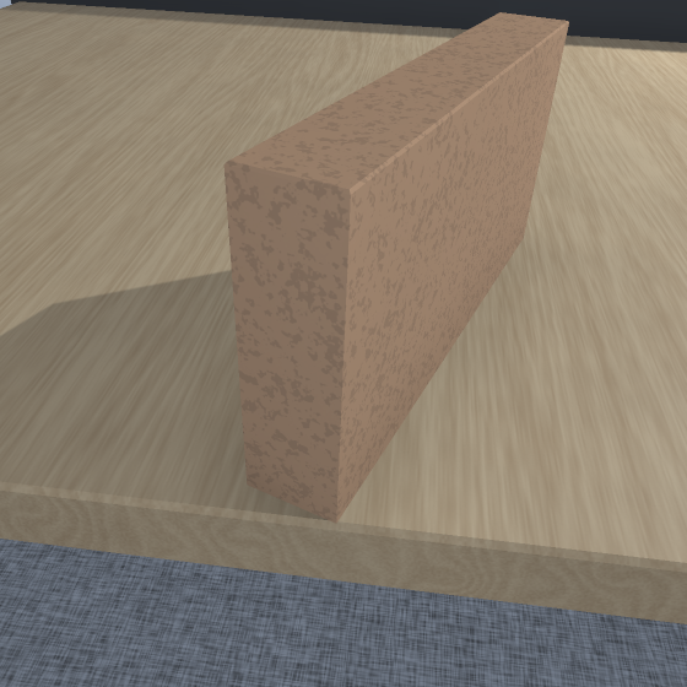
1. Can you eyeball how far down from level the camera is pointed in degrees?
36°
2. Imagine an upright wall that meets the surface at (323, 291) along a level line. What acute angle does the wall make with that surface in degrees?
0°
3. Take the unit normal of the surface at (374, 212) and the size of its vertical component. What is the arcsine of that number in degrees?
0°
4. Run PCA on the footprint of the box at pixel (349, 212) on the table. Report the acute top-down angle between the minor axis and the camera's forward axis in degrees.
63°
